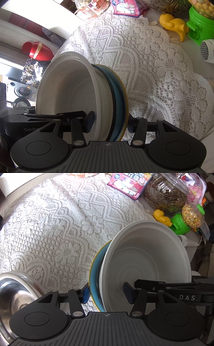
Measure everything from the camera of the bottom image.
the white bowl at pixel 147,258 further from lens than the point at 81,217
No
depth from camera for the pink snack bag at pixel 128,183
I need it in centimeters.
Roughly 25.2 centimeters
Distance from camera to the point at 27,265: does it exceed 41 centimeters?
No
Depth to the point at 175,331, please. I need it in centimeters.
Roughly 3.7 centimeters
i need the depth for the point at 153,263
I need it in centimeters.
Roughly 15.7 centimeters
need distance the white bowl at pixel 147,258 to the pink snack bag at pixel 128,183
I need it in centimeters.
Roughly 27.0 centimeters
